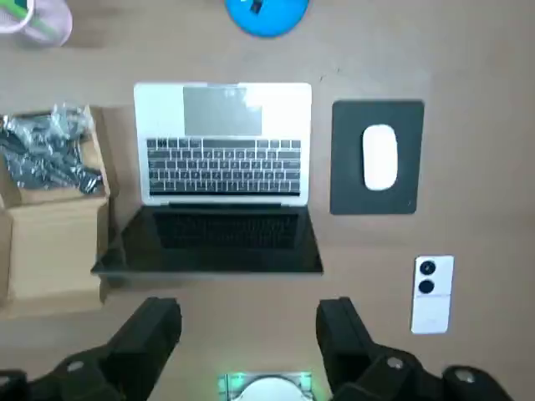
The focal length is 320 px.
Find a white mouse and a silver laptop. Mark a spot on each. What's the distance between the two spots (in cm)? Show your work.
White mouse: at (379, 144), depth ≈ 56.0 cm
Silver laptop: at (218, 144), depth ≈ 57.4 cm
Gap in the image plane ≈ 28.2 cm
Depth gap = 57.4 − 56.0 = 1.4 cm
Total distance = √(gap in the image plane² + depth gap²) = √(28.2² + 1.4²) = 28.2 cm
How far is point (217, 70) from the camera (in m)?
0.55
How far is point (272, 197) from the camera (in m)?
0.59
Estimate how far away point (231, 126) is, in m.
0.57
